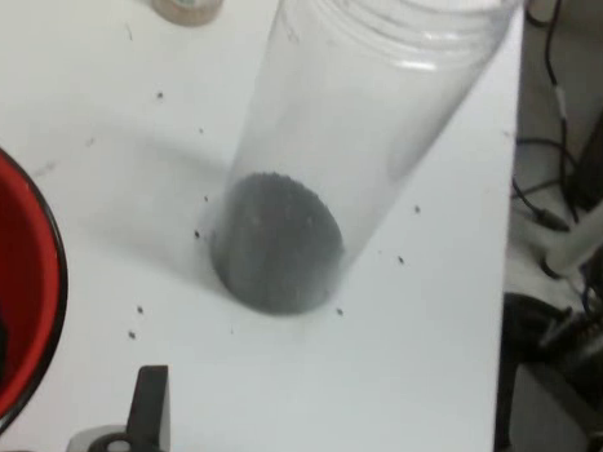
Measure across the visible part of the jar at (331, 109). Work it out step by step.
Physical span: about 6.1 cm
Edges: (262, 62), (416, 167)
Span in pixels = sqrt((416 - 262)^2 + (167 - 62)^2) = 186 px
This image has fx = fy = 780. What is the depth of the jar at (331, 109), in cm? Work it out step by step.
Distance = focal length * physical span / span in pixels = 780 * 6.1 / 186 = 25.6 cm
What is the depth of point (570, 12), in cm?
126.7
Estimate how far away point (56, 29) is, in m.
0.400
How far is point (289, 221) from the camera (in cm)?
28.5
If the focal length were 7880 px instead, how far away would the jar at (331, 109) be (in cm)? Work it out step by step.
Distance = focal length * physical span / span in pixels = 7880 * 6.1 / 186 = 258.4 cm
